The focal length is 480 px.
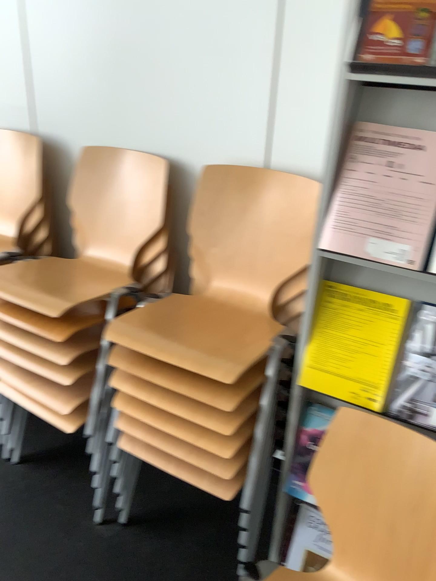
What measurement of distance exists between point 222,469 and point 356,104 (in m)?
0.98

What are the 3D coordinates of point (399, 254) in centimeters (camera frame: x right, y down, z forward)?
(37, -6, 99)

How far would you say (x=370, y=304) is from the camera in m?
1.15

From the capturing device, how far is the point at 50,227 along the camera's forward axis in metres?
2.02

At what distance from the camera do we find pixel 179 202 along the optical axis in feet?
5.66

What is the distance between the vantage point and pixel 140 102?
1.67 m

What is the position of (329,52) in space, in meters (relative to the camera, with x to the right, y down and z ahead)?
(0.24, -0.50, 1.05)

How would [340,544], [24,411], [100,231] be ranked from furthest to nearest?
[24,411], [100,231], [340,544]

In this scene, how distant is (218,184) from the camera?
1.53m

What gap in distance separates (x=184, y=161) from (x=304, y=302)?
644 mm

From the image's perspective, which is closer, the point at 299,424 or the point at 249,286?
the point at 299,424

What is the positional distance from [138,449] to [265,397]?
1.46ft

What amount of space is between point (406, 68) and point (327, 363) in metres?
0.67

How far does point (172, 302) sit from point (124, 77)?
81 cm

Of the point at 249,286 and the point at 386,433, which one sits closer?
the point at 386,433

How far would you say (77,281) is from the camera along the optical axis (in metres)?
1.62

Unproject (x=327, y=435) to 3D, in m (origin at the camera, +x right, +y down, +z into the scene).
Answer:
(0.26, 0.36, 1.14)

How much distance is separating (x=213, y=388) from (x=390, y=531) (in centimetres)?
51

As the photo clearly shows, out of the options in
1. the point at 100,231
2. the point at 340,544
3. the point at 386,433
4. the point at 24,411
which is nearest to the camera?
the point at 386,433

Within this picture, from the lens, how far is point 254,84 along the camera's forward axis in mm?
1464

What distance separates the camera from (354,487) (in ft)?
3.67

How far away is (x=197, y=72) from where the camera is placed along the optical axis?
1545 millimetres
